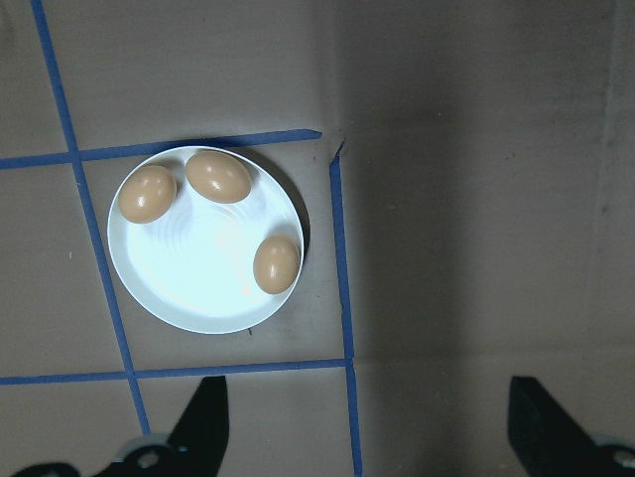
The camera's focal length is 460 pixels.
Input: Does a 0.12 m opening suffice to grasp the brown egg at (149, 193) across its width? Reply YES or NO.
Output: YES
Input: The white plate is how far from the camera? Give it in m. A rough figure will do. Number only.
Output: 0.45
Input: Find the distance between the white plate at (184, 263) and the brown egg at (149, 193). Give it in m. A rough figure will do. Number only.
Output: 0.08
